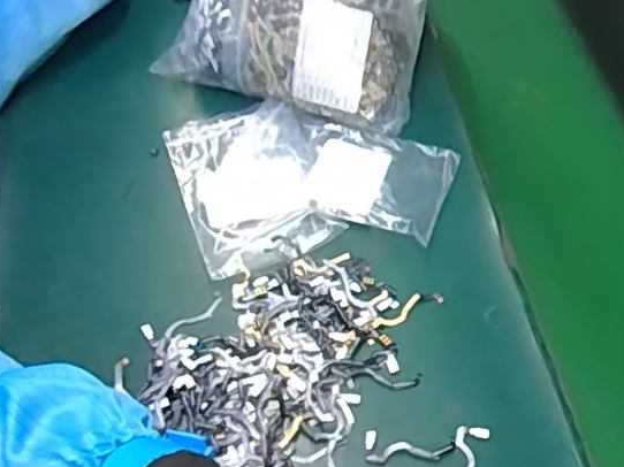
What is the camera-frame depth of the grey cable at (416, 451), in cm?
39.4
